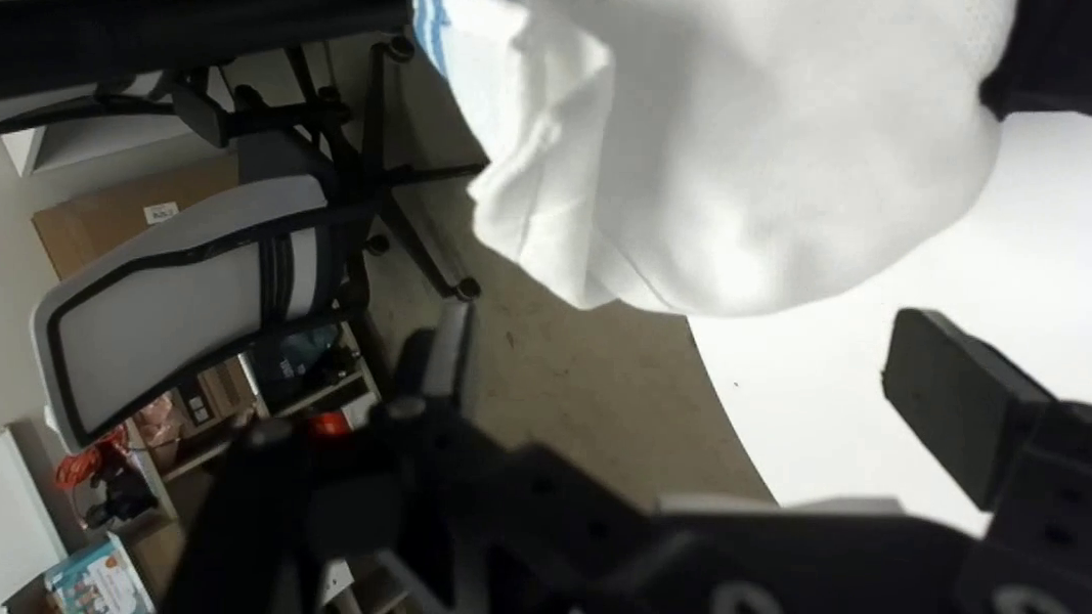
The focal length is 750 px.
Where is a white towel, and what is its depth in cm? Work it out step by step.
Location: (712, 42)
Endpoints: (455, 96), (976, 96)
Size in the image = 976 − 455 = 521 px
Actual size ≈ 12.0 cm
Distance = focal length × actual size ÷ size in the image = 750 × 12.0 ÷ 521 = 17.3 cm
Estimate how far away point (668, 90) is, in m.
0.192
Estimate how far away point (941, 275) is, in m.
0.469
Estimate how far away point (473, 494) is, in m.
0.092
